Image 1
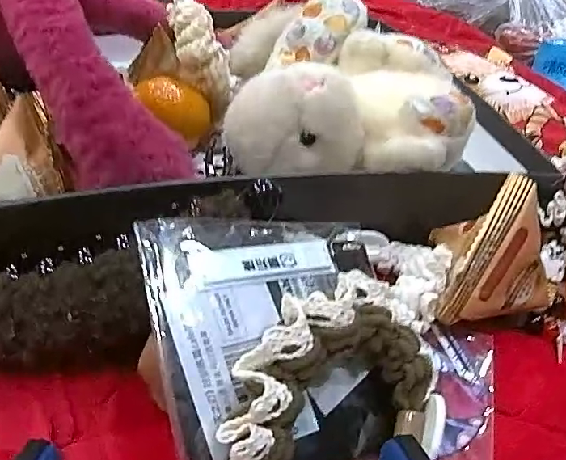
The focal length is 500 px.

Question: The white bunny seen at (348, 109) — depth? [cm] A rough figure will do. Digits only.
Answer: 18

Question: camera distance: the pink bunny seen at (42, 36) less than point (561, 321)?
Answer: Yes

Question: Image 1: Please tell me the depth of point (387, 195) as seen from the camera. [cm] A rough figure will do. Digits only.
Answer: 18

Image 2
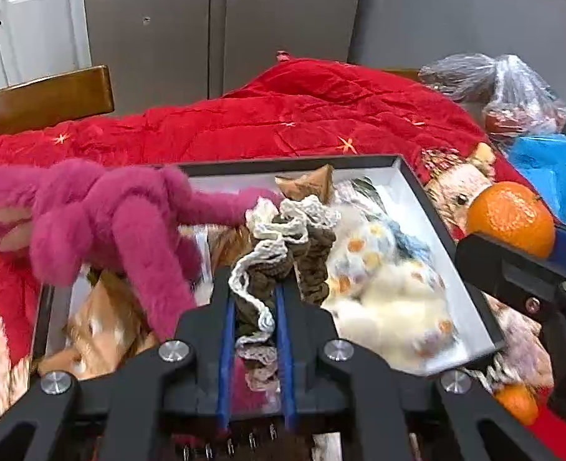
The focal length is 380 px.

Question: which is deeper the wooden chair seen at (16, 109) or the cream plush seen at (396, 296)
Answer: wooden chair

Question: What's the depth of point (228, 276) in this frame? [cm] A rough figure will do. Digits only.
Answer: 11

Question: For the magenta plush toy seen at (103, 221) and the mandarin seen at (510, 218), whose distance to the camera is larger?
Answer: magenta plush toy

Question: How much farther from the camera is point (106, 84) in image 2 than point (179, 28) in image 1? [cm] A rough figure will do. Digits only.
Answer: 25

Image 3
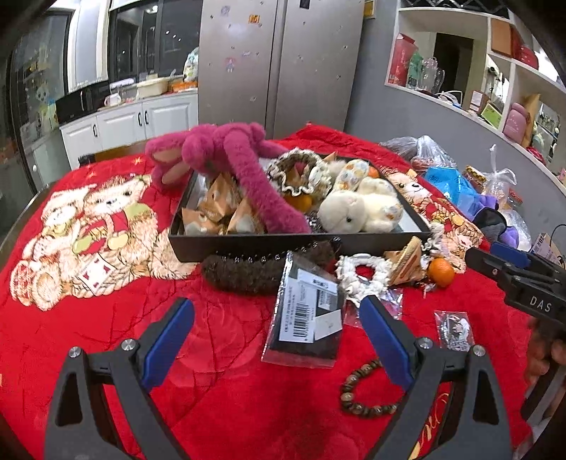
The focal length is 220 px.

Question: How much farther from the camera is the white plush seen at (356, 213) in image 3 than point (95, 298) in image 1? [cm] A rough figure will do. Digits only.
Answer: 9

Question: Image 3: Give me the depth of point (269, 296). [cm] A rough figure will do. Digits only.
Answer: 20

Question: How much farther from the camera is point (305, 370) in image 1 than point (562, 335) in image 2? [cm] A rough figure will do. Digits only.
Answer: 3

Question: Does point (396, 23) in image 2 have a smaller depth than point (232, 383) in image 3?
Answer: No

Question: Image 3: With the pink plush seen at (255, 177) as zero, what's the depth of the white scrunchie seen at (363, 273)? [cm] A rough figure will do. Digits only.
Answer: 3

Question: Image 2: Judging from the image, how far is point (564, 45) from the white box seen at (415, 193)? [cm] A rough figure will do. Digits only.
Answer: 59

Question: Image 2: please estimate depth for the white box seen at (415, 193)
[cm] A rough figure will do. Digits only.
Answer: 34

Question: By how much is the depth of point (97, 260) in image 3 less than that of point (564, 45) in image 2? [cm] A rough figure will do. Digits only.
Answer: 35

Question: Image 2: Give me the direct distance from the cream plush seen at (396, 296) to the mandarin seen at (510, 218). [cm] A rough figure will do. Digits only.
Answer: 12

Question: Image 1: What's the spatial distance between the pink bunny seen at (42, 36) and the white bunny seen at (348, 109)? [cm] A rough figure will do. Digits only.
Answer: 11

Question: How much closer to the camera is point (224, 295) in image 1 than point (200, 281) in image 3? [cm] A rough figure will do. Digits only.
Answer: 8

